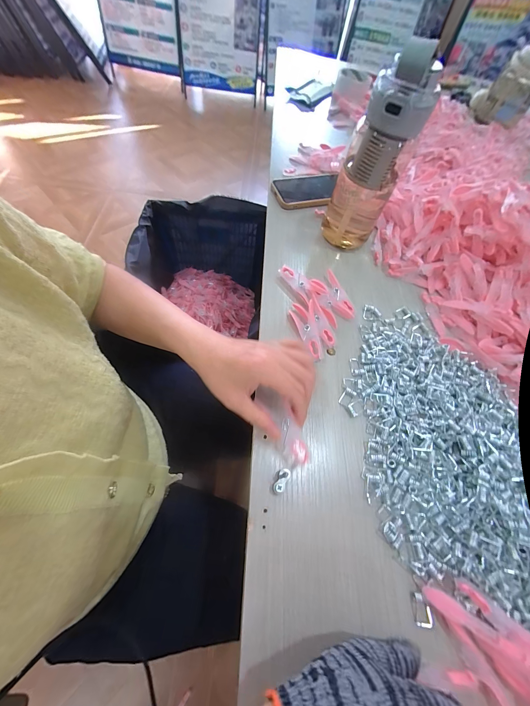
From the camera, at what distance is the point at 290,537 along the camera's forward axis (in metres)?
0.244

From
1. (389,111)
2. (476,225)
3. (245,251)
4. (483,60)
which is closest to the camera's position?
(389,111)

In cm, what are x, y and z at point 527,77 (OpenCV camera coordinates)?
(65.1, -68.2, 64.6)

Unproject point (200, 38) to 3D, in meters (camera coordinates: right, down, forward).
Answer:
(-0.458, -2.243, 1.857)

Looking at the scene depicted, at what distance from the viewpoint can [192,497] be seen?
464mm

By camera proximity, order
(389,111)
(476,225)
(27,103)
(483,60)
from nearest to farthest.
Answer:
1. (389,111)
2. (476,225)
3. (483,60)
4. (27,103)

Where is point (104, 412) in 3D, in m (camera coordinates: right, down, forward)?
(-0.144, 0.053, 0.234)

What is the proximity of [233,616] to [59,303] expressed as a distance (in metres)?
0.469

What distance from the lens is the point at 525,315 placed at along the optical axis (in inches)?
13.98

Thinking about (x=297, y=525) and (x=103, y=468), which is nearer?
(x=103, y=468)

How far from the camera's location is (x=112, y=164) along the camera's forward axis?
1638 millimetres

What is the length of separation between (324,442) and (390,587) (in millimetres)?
133

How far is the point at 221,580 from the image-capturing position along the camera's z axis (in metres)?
0.398

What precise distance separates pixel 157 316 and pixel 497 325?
1.458 ft

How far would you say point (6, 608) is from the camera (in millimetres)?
150

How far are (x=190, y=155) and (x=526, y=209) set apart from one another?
6.065 feet

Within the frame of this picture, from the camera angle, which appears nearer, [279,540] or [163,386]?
[279,540]

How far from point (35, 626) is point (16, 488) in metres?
0.092

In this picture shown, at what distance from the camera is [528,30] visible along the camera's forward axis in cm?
114.4

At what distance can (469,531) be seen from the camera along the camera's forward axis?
0.248 m

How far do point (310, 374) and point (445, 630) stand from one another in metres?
0.247

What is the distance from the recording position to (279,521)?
0.250 meters
